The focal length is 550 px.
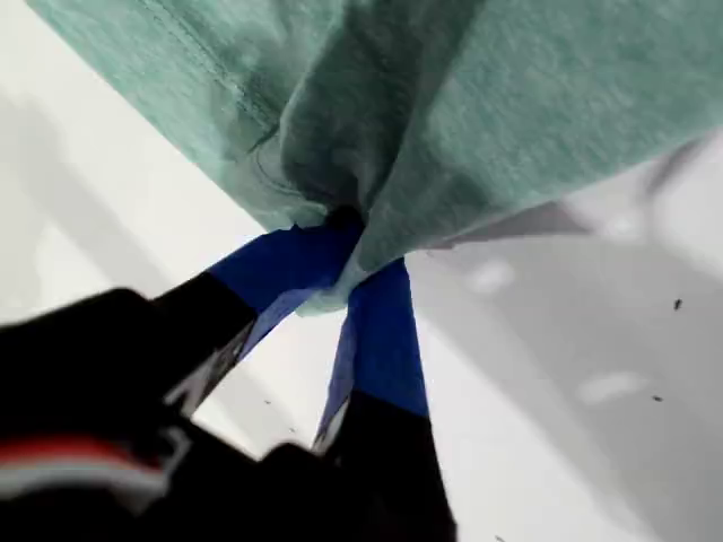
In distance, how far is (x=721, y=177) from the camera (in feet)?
0.337

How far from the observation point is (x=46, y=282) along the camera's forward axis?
25.8cm

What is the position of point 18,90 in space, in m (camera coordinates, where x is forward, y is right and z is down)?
(0.186, -0.113, -0.060)

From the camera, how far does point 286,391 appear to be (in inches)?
8.51

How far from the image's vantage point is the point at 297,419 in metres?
0.224

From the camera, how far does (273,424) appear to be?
9.26 inches

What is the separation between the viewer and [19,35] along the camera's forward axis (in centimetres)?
17.1

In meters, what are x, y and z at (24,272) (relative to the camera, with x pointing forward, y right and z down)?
(0.262, -0.156, 0.001)

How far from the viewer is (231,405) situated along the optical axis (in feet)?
0.800

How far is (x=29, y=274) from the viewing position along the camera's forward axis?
260 millimetres

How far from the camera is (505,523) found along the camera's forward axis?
0.197 meters
